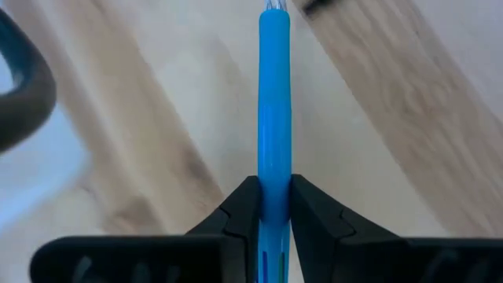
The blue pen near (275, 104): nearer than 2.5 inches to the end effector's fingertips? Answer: yes
